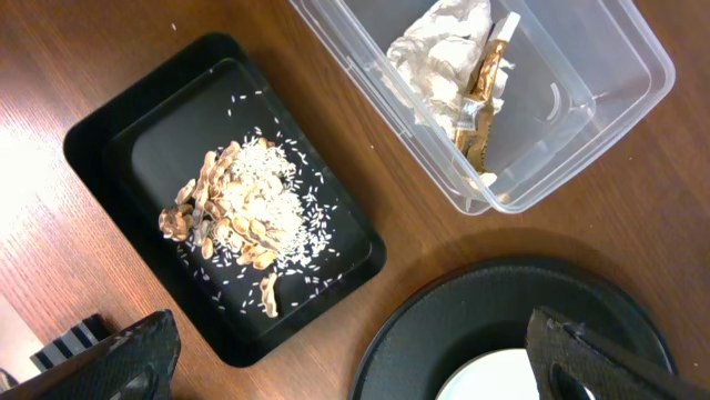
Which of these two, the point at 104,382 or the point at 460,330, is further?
the point at 460,330

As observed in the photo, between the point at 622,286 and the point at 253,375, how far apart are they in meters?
0.415

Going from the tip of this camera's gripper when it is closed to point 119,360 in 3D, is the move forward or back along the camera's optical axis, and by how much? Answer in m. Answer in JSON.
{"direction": "back", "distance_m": 0.023}

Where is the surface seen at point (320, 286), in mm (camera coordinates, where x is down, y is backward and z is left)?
(89, -374, 36)

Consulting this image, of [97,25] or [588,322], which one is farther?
[588,322]

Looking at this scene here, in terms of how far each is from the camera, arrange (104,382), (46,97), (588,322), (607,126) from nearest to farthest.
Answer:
(104,382) → (607,126) → (46,97) → (588,322)

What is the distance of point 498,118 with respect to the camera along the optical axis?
0.383 metres

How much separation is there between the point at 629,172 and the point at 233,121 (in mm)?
433

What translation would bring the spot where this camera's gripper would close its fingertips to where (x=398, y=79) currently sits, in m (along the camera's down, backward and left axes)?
(-0.127, -0.184, -0.035)

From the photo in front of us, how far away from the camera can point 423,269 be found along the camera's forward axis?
38.4cm

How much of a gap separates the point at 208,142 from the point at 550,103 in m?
0.363

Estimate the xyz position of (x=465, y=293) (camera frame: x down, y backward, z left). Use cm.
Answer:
(9.9, -38.3, -11.8)

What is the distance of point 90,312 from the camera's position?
36.3 centimetres

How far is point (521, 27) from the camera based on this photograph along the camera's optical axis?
15.07 inches

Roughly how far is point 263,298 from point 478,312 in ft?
0.749

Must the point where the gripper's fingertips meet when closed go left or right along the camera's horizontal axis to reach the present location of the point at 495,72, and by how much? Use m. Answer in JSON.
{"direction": "right", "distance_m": 0.128}

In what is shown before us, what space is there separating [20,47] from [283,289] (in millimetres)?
354

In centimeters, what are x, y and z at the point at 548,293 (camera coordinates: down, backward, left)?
(10.1, -38.9, -21.1)

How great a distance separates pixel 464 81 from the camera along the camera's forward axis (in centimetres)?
34.1

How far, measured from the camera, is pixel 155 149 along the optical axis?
36.2 cm

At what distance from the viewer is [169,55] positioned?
0.361 metres

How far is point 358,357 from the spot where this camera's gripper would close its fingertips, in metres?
0.315

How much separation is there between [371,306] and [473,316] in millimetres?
110

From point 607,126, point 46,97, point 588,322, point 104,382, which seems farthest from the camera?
point 588,322

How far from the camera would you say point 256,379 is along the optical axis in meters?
0.375

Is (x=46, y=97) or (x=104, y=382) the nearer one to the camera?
(x=104, y=382)

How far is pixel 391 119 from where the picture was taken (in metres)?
0.377
